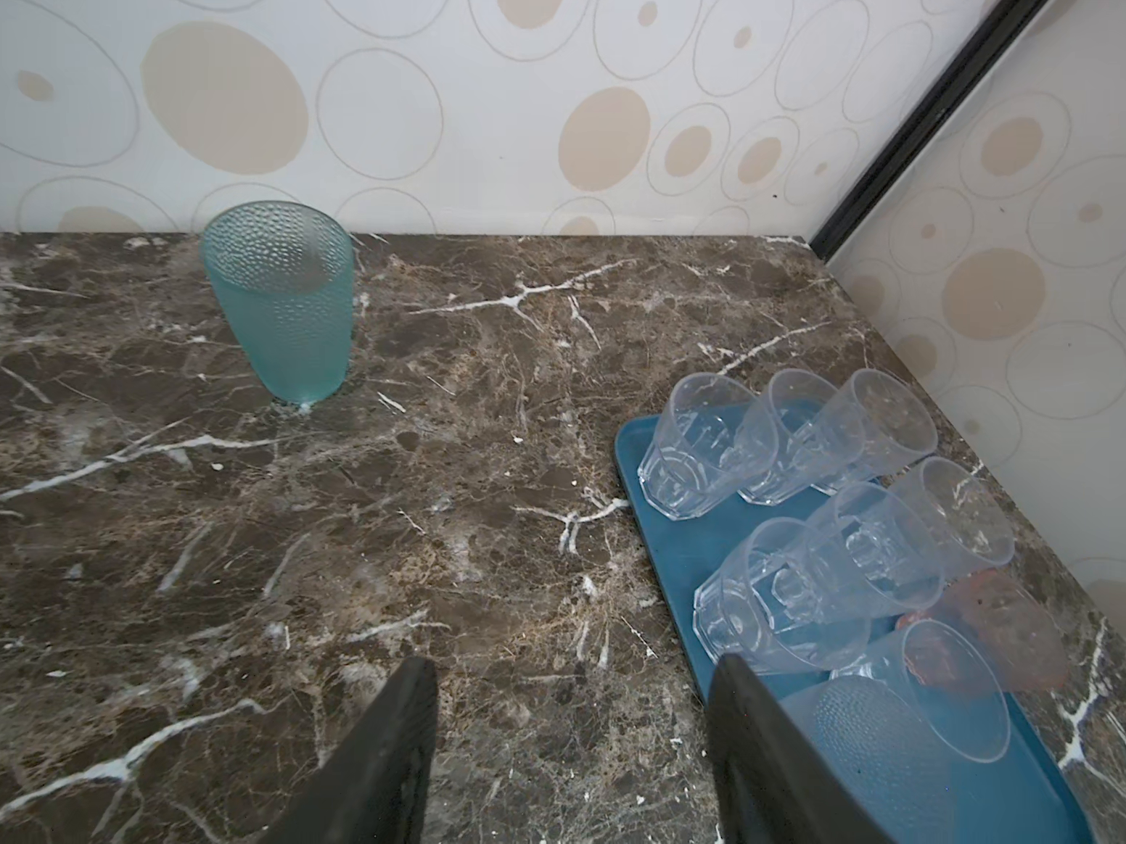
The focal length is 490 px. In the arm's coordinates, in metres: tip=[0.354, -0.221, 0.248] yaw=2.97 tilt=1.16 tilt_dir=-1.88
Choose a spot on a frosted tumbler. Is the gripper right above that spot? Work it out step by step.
Frosted tumbler: at (278, 253)
Where the gripper would land: (447, 770)
Error right in the picture ≈ -0.156 m
Error up in the picture ≈ 0.252 m
Picture right, in the arm's axes = (cos(yaw), sin(yaw)) = (cos(2.97), sin(2.97)) = (-0.985, 0.171)
Picture up, in the arm's axes = (-sin(yaw), cos(yaw)) = (-0.171, -0.985)
Move = error right × picture right + error up × picture up = -0.156 × (-0.985, 0.171) + 0.252 × (-0.171, -0.985) = (0.111, -0.275) m
New position = tip + move = (0.354, -0.221) + (0.111, -0.275) = (0.465, -0.496) m
Length of the move = √(0.111² + (-0.275)²) = 0.297 m
Lined up (within 0.02 m)? 0.297 ≥ 0.02, so no
